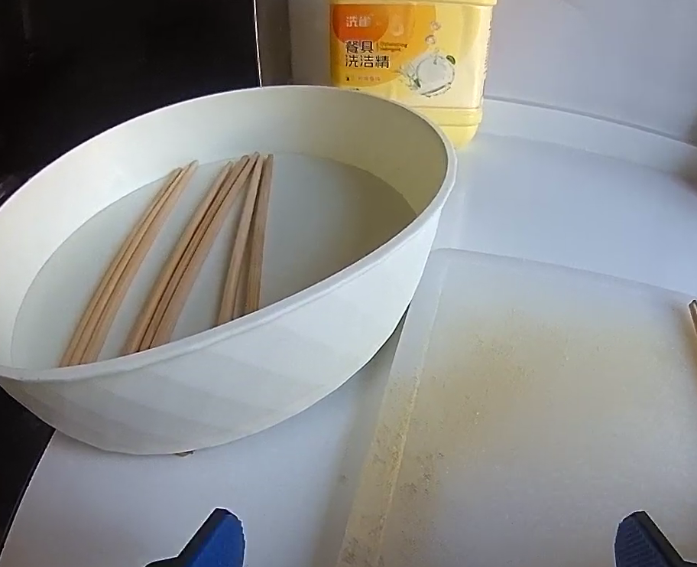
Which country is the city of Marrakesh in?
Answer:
Morocco
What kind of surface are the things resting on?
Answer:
A white countertop
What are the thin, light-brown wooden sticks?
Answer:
Chopsticks
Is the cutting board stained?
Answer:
Yes, it has yellowish-brown stains
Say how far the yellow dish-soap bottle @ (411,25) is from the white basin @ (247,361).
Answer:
323mm
